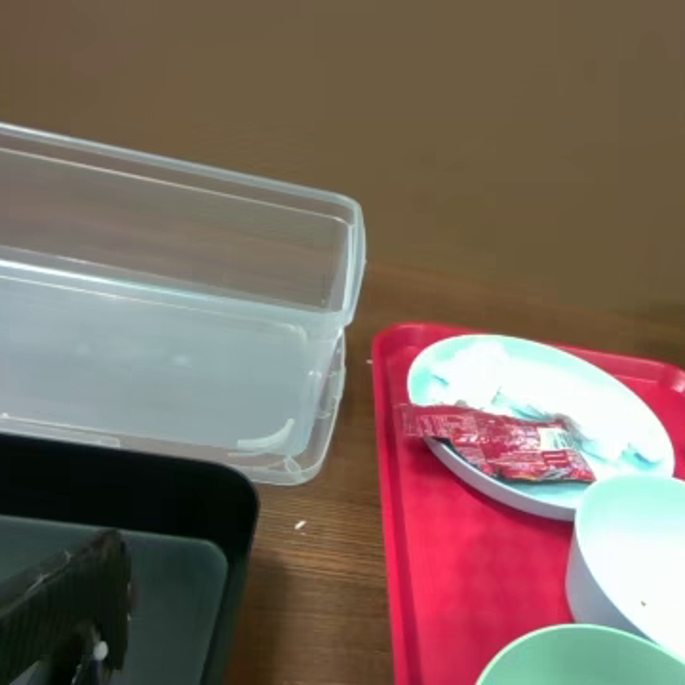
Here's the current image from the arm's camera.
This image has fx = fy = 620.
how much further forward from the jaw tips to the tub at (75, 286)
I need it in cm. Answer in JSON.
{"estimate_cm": 18}

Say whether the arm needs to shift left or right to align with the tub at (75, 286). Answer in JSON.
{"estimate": "left"}

